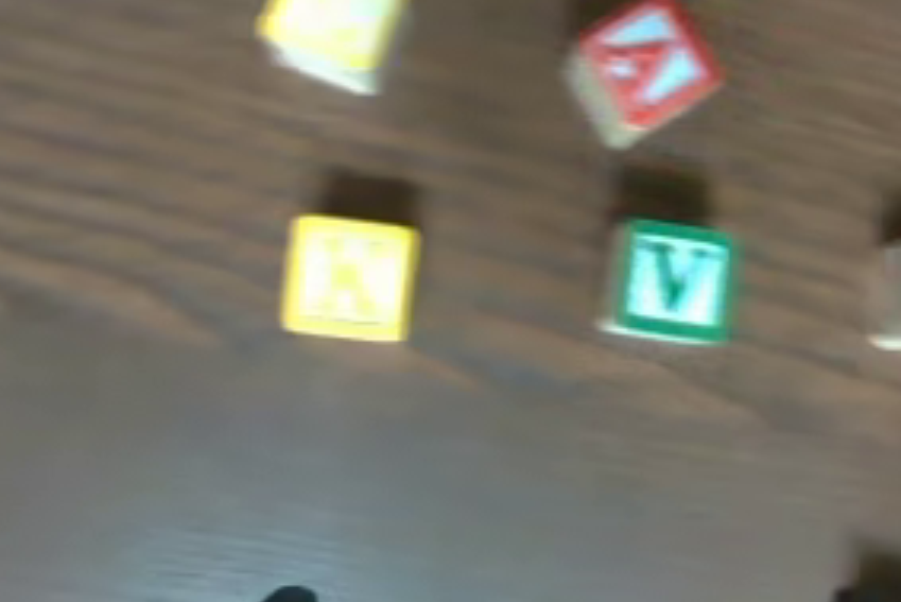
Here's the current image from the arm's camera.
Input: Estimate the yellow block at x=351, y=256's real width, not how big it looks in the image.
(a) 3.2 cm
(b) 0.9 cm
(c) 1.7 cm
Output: a
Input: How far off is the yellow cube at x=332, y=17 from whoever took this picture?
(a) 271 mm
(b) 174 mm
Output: a
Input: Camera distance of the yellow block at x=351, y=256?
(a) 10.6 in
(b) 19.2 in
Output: a
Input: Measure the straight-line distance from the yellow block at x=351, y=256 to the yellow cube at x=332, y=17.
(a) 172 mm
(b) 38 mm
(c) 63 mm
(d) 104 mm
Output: c
